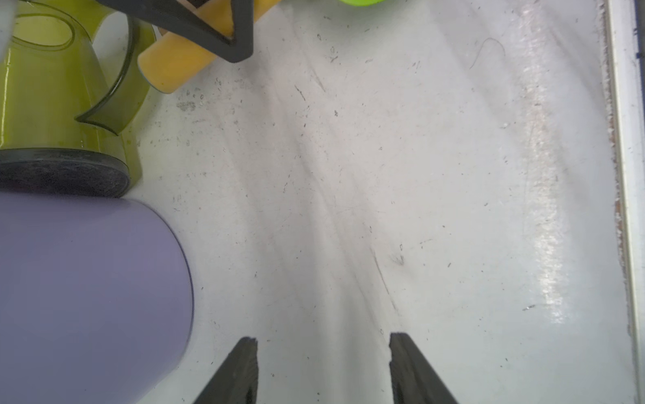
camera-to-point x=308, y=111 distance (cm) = 19
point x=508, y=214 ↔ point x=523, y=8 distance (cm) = 11
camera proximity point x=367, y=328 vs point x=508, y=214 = point x=508, y=214
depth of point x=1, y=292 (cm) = 12
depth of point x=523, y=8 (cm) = 15
